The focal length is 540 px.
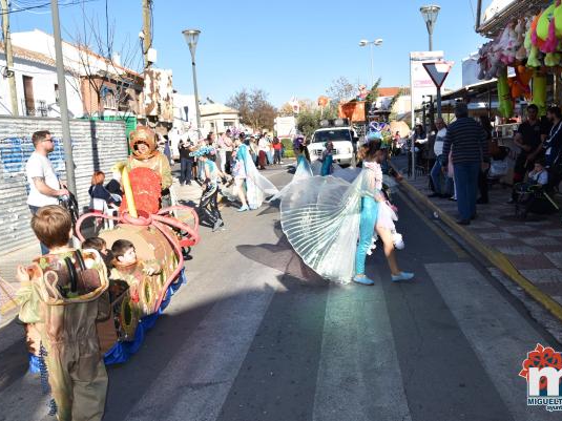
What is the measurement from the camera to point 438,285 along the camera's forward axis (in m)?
5.90

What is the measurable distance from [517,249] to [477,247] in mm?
569

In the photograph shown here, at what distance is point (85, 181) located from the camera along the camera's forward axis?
12.2 metres

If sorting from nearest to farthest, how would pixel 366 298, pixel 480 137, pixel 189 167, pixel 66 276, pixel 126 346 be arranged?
pixel 66 276, pixel 126 346, pixel 366 298, pixel 480 137, pixel 189 167

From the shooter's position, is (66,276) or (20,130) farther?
(20,130)

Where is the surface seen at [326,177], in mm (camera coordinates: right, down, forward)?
(510, -368, 6117)

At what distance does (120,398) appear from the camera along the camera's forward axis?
3652 millimetres

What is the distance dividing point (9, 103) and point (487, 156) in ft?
87.1

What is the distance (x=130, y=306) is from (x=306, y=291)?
2.15 metres

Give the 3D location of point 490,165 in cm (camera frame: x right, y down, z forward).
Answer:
(457, -99, 1183)

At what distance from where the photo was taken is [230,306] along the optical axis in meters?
5.52

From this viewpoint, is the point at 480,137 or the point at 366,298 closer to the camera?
the point at 366,298

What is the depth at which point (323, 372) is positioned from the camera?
3.87 meters

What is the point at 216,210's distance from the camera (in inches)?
418

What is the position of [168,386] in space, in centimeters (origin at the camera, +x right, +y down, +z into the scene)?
(-78, 123, 378)

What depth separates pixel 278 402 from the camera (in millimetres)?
3465

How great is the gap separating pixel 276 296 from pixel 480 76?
7.25m

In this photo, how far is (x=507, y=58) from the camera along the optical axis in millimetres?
8905

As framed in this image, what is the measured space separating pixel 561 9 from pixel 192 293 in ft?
19.2

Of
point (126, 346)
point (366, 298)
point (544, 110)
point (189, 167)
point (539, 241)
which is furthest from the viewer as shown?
point (189, 167)

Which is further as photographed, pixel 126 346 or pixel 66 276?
pixel 126 346

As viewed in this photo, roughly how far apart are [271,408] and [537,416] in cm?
159

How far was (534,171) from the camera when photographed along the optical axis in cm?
913
